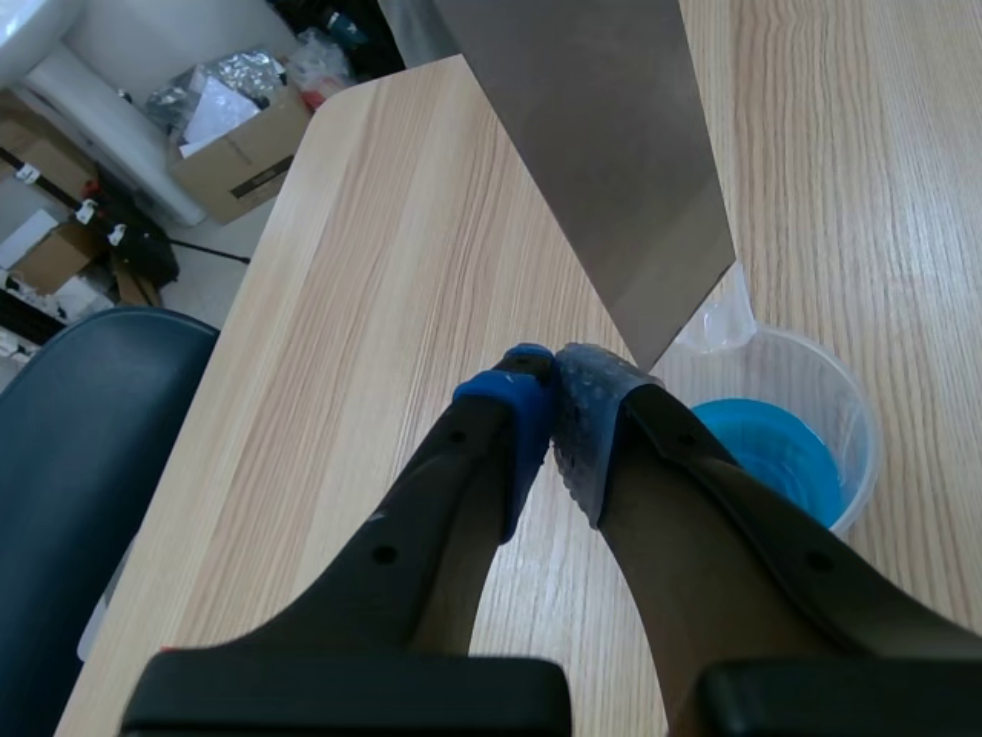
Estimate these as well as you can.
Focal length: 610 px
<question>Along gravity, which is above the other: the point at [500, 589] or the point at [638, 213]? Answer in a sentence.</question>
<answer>It's the point at [638, 213].</answer>
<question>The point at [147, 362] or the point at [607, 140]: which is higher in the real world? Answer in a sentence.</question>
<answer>It's the point at [607, 140].</answer>
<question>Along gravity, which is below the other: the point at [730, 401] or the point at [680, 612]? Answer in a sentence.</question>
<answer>It's the point at [730, 401].</answer>
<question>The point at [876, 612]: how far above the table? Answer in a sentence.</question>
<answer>It's 21.8cm up.</answer>
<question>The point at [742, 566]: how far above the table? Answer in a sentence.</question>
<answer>It's 21.3cm up.</answer>
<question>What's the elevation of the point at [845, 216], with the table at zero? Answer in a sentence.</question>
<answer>Its height is 0.0cm.</answer>
